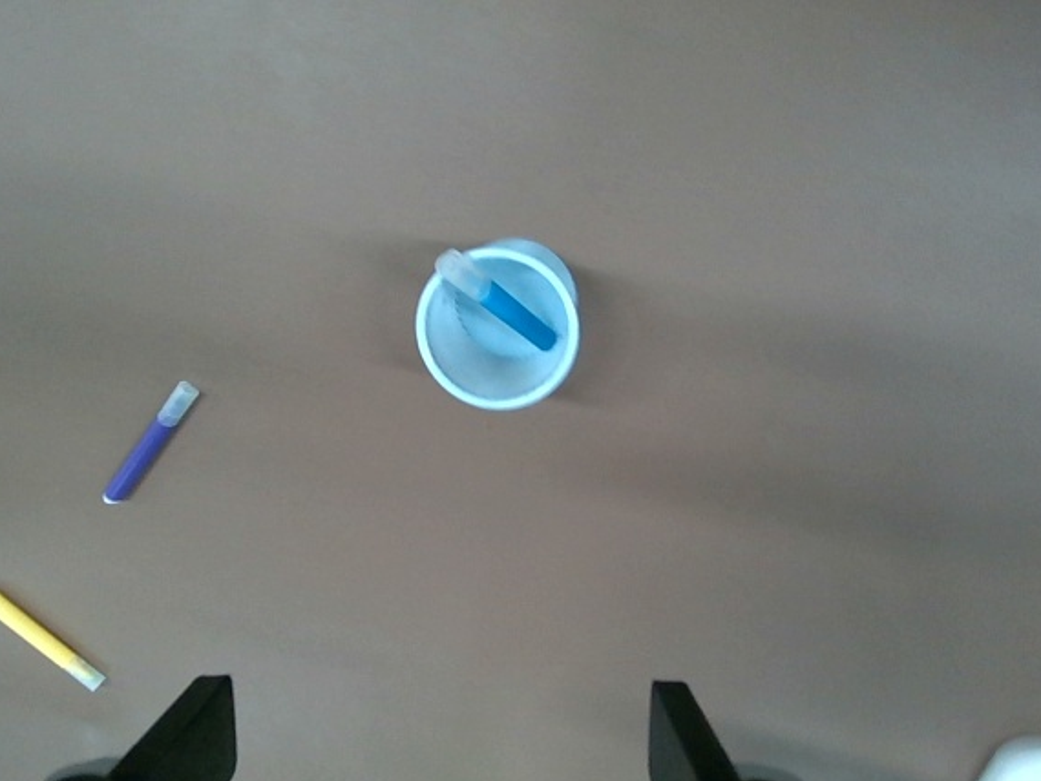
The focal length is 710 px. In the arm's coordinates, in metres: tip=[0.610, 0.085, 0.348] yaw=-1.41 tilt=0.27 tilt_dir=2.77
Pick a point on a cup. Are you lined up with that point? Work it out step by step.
Cup: at (457, 374)
Spot straight below the gripper: (534, 391)
Gap right in the picture ≈ -0.047 m
Gap up in the picture ≈ 0.005 m
Picture right, in the arm's axes = (cos(yaw), sin(yaw)) = (cos(-1.41), sin(-1.41)) = (0.160, -0.987)
Picture up, in the arm's axes = (-sin(yaw), cos(yaw)) = (0.987, 0.160)
Move = gap right * picture right + gap up * picture up = -0.047 * (0.160, -0.987) + 0.005 * (0.987, 0.160) = (-0.003, 0.047) m
Goal = tip + move = (0.610, 0.085) + (-0.003, 0.047) = (0.607, 0.132) m
Distance to move = sqrt((-0.003)^2 + 0.047^2) = 0.047 m
Lined up (within 0.02 m)? 0.047 >= 0.02, so no
